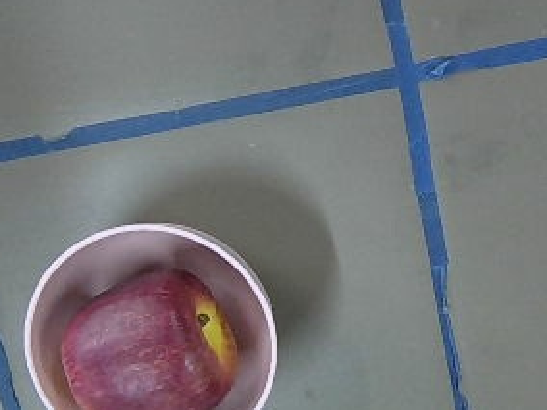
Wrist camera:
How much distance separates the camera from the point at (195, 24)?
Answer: Around 18.0 inches
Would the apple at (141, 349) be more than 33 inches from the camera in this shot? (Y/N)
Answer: N
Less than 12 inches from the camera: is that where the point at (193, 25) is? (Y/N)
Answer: N
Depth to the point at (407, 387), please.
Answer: Around 18.9 inches
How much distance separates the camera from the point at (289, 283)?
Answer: Around 18.9 inches
